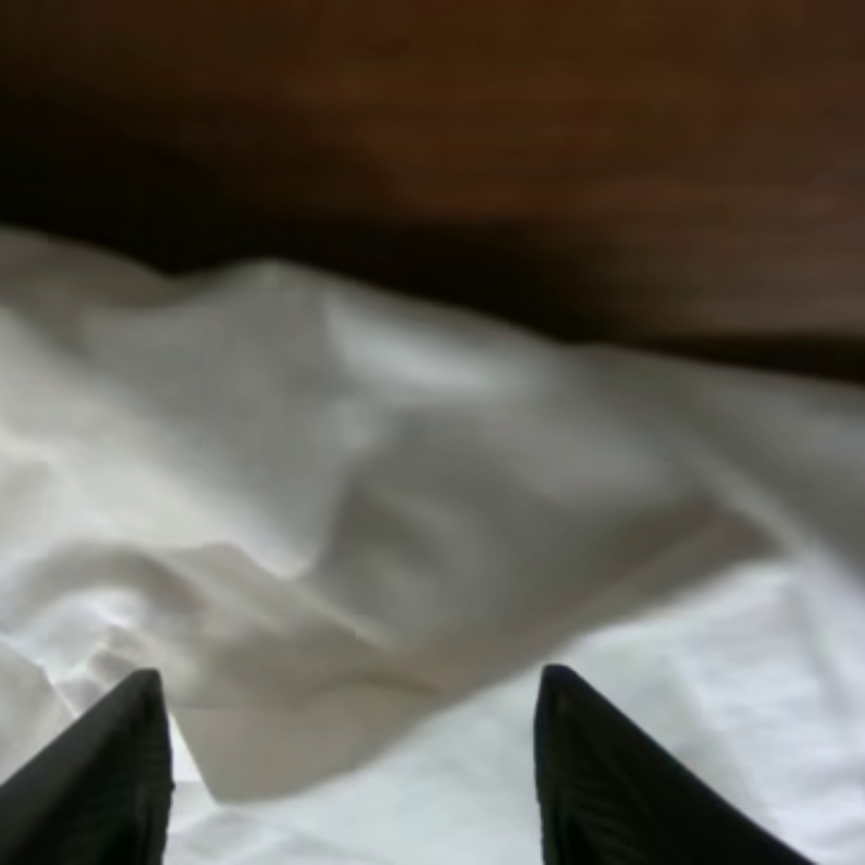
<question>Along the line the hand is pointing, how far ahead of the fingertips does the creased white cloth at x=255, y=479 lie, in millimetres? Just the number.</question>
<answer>41</answer>
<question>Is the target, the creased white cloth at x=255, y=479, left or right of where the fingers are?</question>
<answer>left</answer>
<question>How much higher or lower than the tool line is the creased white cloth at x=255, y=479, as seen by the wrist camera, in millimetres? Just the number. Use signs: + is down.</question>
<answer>-9</answer>
